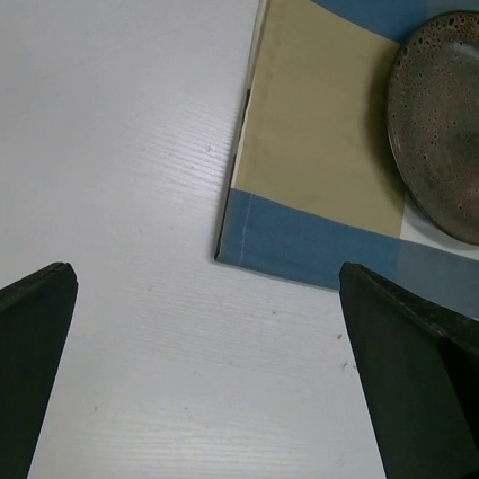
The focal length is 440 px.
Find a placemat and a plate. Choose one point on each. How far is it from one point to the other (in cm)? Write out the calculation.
Placemat: at (322, 105), depth ~ 40.6 cm
Plate: at (477, 129), depth ~ 46.0 cm
Offset in the image plane ~ 17.5 cm
Depth offset = 46.0 - 40.6 = 5.4 cm
Distance = sqrt(offset in the image plane**2 + depth offset**2) = sqrt(17.5**2 + 5.4**2) = 18.3 cm
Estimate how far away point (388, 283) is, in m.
0.119
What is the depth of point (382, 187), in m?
0.421
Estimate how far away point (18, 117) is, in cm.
32.7
